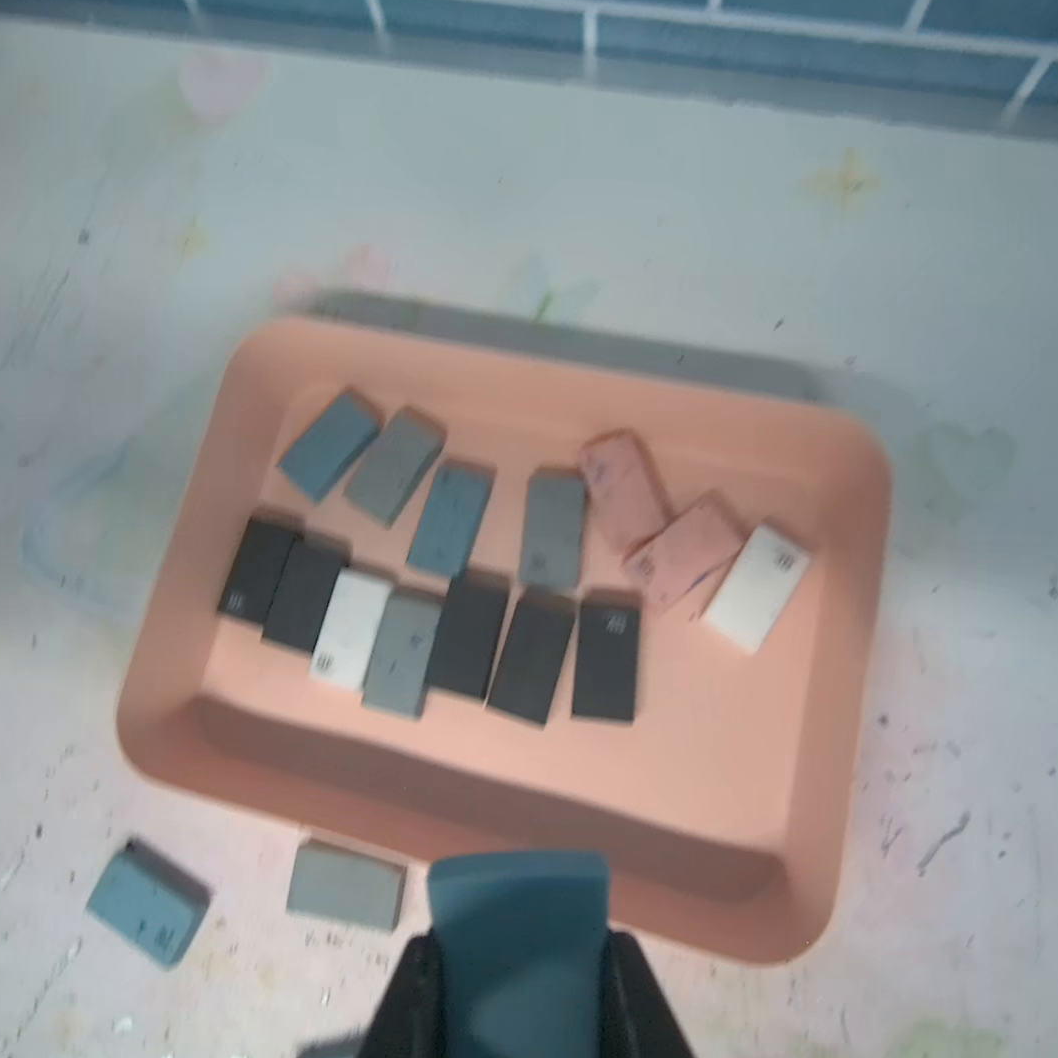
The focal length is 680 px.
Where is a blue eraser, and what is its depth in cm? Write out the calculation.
Location: (327, 448)
Edge pixels: (296, 484), (367, 406)
Apparent size = sqrt((367 - 296)^2 + (484 - 406)^2) = 105 px
Physical size: about 4.7 cm
Distance from the camera = focal length * physical size / apparent size = 680 * 4.7 / 105 = 30.4 cm
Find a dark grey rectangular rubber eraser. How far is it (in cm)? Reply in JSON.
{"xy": [527, 677], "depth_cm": 27.6}
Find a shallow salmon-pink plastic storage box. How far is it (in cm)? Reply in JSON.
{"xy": [707, 794], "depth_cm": 27.0}
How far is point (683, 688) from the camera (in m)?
0.280
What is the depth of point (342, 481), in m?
0.316
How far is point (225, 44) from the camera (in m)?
0.389
